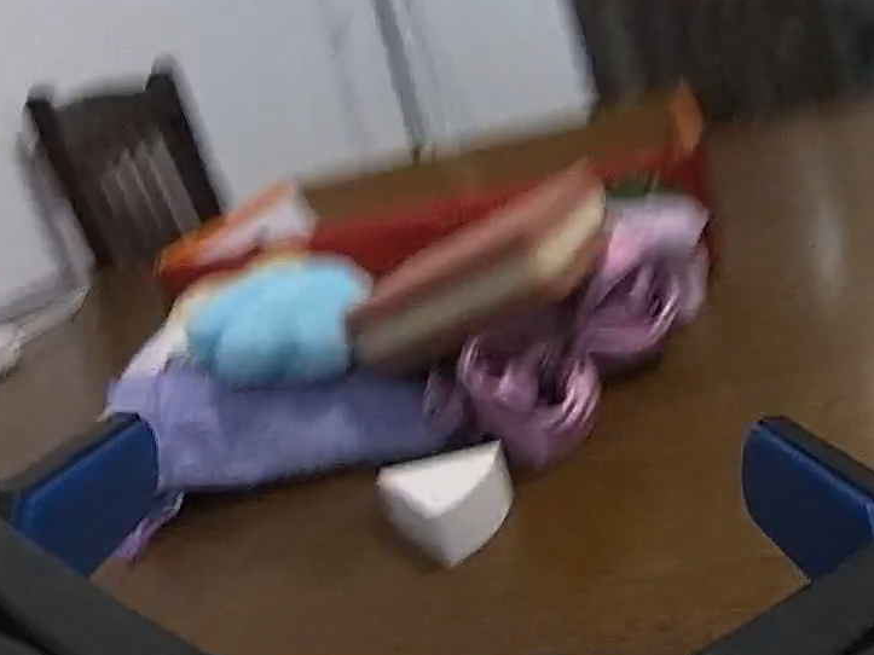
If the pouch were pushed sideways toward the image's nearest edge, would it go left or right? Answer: Left
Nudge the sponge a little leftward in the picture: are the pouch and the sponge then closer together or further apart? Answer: Closer together
